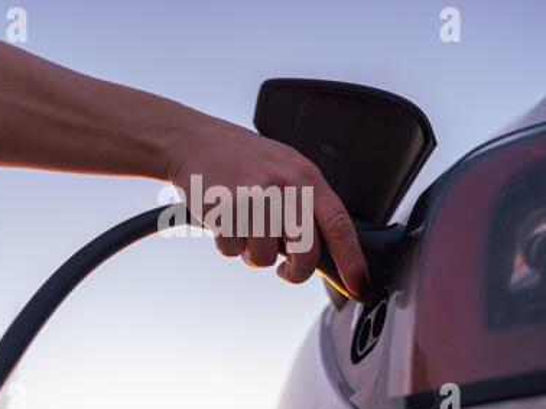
(1) The black port cover is how far from the camera? Use millimeters.
Solution: 939 mm
